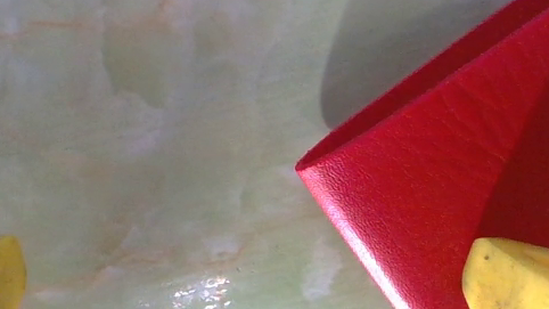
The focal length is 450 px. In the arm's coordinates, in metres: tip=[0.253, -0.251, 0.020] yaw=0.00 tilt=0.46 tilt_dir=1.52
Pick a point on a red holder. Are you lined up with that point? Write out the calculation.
Red holder: at (483, 146)
Spot straight below the gripper: (243, 218)
Error right in the image ≈ 0.047 m
Error up in the image ≈ 0.020 m
Image right, in the arm's axes = (cos(yaw), sin(yaw)) = (cos(0.00), sin(0.00)) = (1.000, 0.000)
Image up, in the arm's axes = (-sin(yaw), cos(yaw)) = (0.000, 1.000)
Move = error right × image right + error up × image up = 0.047 × (1.000, 0.000) + 0.020 × (0.000, 1.000) = (0.047, 0.020) m
New position = tip + move = (0.253, -0.251) + (0.047, 0.020) = (0.300, -0.231) m
Distance to move = √(0.047² + 0.020²) = 0.051 m
Lined up (within 0.02 m)? 0.051 ≥ 0.02, so no
